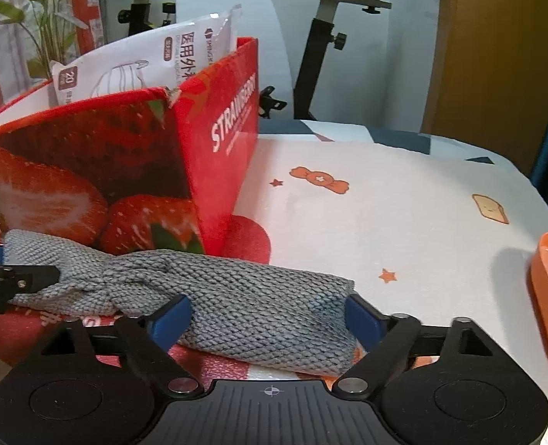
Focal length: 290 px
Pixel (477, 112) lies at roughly 46 cm from the camera.
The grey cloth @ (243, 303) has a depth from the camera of 14 cm.
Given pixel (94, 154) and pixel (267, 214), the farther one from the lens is pixel (267, 214).
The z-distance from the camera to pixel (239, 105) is 22 cm.
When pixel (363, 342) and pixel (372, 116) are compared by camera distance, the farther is pixel (372, 116).
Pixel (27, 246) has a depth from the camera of 16 cm.
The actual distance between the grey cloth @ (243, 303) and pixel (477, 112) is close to 60 cm.
